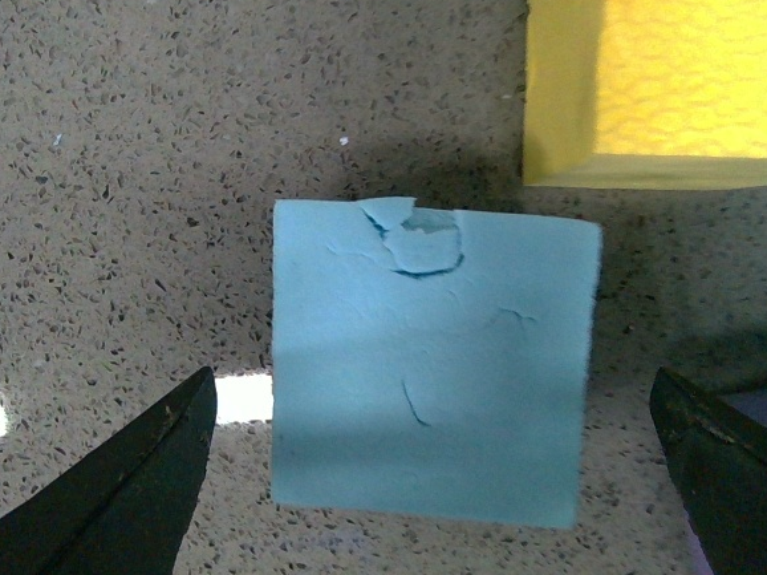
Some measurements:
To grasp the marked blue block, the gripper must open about 6cm.
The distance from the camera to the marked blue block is 9cm.
